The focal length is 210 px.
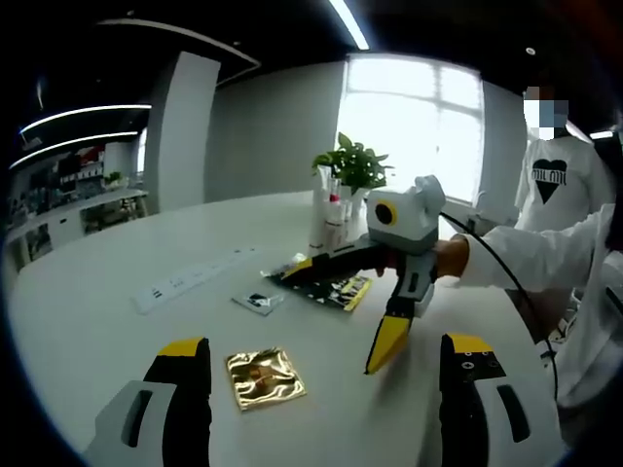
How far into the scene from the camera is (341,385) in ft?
0.50

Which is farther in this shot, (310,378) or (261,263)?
(261,263)

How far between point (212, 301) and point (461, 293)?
0.43 m

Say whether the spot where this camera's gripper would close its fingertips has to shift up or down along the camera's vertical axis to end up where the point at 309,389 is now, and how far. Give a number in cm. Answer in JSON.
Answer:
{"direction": "down", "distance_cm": 7.5}

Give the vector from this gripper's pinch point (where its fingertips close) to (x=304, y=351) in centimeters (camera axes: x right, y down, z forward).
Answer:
(-1.3, 5.8, 6.6)

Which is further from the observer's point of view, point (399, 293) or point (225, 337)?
point (225, 337)

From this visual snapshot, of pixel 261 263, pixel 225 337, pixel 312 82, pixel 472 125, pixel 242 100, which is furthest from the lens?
pixel 242 100

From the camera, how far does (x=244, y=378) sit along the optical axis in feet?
0.47

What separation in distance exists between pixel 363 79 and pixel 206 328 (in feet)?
9.02

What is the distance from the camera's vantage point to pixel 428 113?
1.76 metres

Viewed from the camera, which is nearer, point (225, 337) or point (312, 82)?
point (225, 337)

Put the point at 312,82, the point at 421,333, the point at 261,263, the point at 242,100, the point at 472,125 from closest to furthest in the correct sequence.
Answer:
the point at 421,333 → the point at 261,263 → the point at 472,125 → the point at 312,82 → the point at 242,100

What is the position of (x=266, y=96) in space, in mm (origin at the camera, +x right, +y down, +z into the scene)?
(-751, -2079, 2268)

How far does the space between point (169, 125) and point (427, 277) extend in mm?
2656

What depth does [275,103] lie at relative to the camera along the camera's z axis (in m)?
2.26

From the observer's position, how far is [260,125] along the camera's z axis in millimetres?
2417

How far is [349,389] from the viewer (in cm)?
15.0

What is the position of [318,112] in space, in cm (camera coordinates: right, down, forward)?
(-1.3, -160.8, 212.4)

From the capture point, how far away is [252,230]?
53.5cm

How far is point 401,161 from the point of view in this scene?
81.10 inches

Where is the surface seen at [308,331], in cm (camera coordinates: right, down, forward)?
(-1.3, 9.7, 21.9)

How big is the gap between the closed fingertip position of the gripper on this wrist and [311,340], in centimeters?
9.8

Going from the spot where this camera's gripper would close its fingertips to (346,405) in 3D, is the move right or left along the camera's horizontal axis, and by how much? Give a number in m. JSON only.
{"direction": "right", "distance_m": 0.024}

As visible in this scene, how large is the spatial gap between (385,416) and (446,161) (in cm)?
250.5

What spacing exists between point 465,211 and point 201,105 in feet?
11.22

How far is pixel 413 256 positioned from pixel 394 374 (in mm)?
121

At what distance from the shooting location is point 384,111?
1.93 meters
